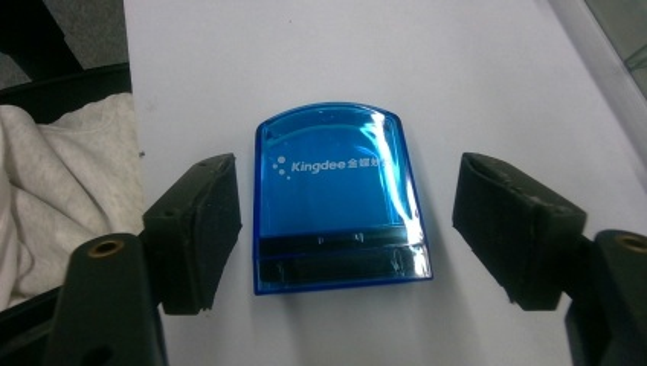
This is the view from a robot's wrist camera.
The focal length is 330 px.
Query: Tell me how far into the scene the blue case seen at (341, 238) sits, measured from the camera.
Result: 9.6 centimeters
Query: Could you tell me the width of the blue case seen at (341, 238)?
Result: 4.8 centimeters
